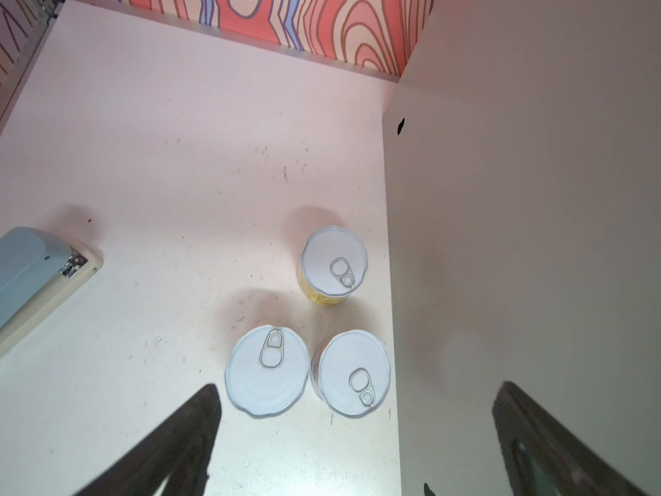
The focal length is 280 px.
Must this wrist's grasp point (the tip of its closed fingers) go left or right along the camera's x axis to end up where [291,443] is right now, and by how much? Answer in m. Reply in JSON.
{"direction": "left", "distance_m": 0.048}

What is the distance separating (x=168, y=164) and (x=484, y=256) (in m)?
0.372

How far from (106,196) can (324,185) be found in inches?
10.04

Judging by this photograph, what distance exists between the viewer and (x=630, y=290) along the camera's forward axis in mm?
107

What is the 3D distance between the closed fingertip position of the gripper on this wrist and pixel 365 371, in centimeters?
19.2

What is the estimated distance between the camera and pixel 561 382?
0.439 ft

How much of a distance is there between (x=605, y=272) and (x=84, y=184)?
469 millimetres

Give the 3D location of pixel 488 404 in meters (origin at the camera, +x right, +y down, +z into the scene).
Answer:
(0.110, 0.101, 0.184)

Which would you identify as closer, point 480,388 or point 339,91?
point 480,388

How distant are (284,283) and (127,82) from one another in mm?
326

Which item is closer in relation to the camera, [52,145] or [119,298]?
[119,298]

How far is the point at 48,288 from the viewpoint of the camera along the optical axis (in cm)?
29.3

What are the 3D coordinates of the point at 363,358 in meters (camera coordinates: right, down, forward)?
(0.034, 0.103, 0.277)

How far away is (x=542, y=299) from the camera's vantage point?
0.485ft

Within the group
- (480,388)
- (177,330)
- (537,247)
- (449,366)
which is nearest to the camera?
(537,247)

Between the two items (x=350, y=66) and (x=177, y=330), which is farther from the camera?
(x=350, y=66)

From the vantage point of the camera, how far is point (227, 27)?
0.464 meters

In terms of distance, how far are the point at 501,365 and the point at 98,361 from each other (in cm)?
35.9

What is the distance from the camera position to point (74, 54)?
0.388 meters

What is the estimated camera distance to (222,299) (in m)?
0.329

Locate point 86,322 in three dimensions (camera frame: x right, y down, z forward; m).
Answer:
(-0.241, 0.069, 0.303)

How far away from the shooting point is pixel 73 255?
30.6 centimetres

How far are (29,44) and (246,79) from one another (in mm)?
283

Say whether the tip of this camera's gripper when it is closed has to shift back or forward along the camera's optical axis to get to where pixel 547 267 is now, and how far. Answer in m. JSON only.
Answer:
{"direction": "forward", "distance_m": 0.051}

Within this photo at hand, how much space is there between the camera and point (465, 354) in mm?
211

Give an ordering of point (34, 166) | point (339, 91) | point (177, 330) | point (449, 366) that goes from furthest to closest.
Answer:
point (339, 91)
point (34, 166)
point (177, 330)
point (449, 366)

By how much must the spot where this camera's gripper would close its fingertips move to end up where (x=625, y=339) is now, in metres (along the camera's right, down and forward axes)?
(0.118, -0.013, 0.013)
